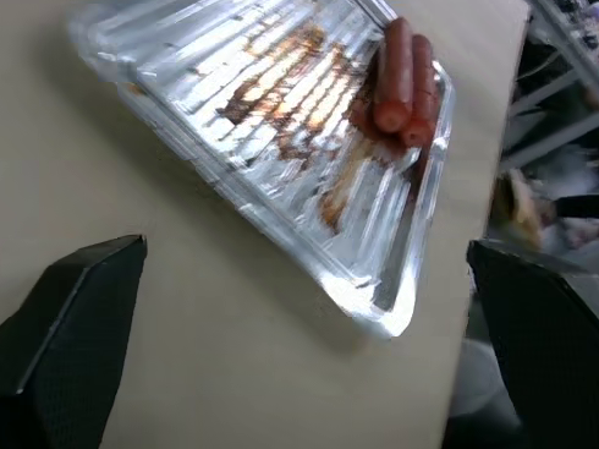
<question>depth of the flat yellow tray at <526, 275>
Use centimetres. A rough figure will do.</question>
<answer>not in view</answer>
<question>how far away is the tray at <286, 109> from the camera in this shot
Use centimetres. A rough figure will do.</question>
<answer>18 cm</answer>
<question>Tell me the distance from the camera to the spot at pixel <216, 121>. Use centimetres. A rough figure will do.</question>
<answer>15 cm</answer>
